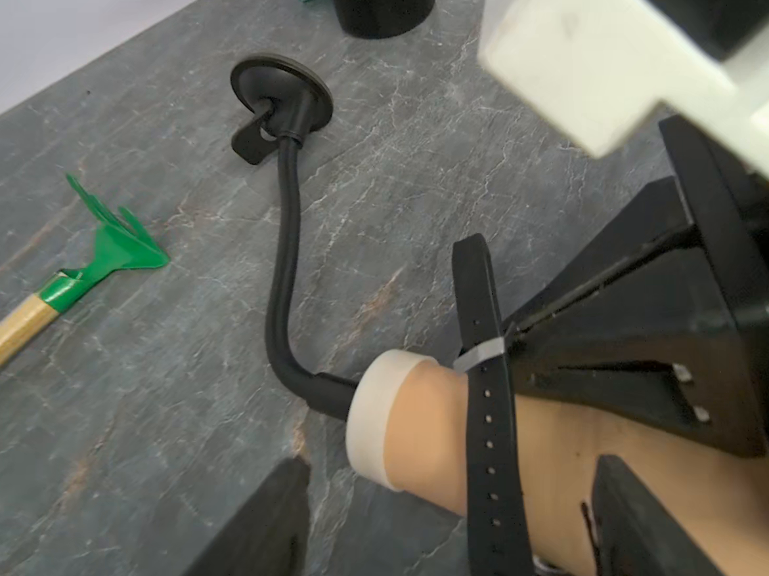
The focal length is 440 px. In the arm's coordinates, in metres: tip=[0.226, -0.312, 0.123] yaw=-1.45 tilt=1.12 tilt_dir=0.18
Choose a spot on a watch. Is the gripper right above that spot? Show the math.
Watch: pixel (490, 445)
Going straight down, the gripper lands at: (457, 506)
Gap right in the image ≈ 0.011 m
Gap up in the image ≈ 0.014 m
Image right, in the arm's axes = (cos(yaw), sin(yaw)) = (cos(-1.45), sin(-1.45)) = (0.121, -0.993)
Image up, in the arm's axes = (-sin(yaw), cos(yaw)) = (0.993, 0.121)
Move = gap right × image right + gap up × image up = 0.011 × (0.121, -0.993) + 0.014 × (0.993, 0.121) = (0.015, -0.009) m
Target = tip + move = (0.226, -0.312) + (0.015, -0.009) = (0.241, -0.321) m
Length of the move = √(0.015² + (-0.009)²) = 0.017 m
Lined up (within 0.02 m)? 0.017 < 0.02, so yes
